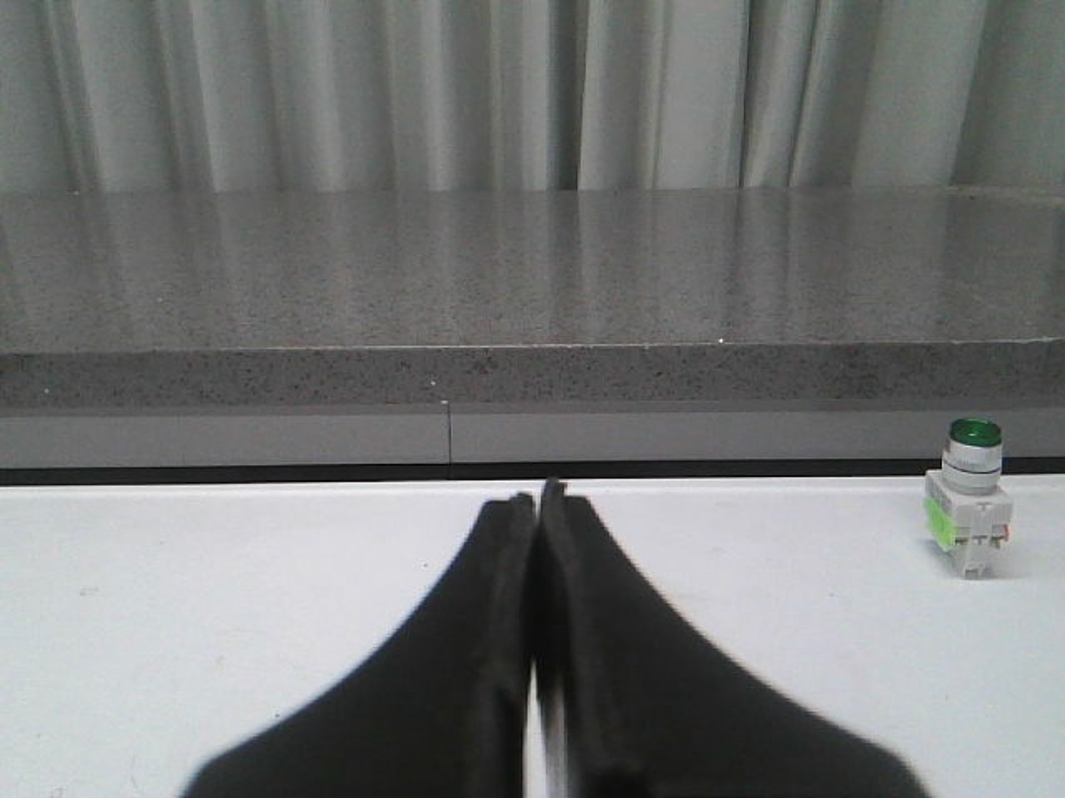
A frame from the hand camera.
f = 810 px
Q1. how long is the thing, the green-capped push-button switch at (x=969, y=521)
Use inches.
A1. 3

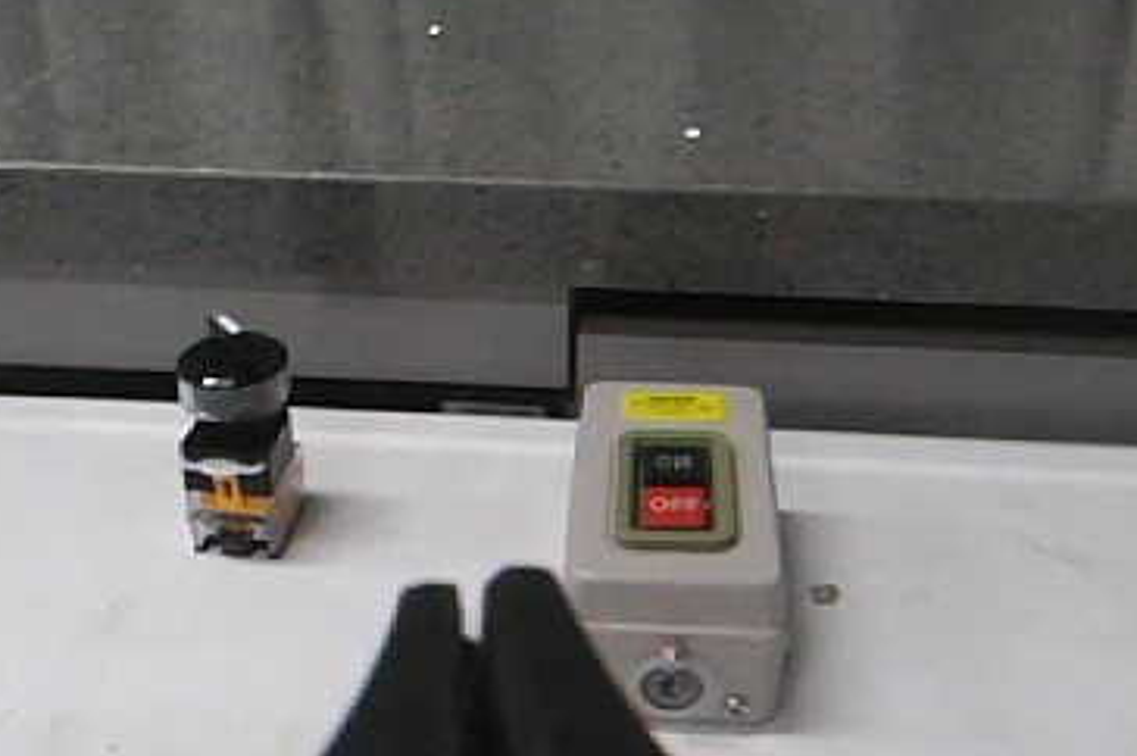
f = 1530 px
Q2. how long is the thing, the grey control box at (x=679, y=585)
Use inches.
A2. 4

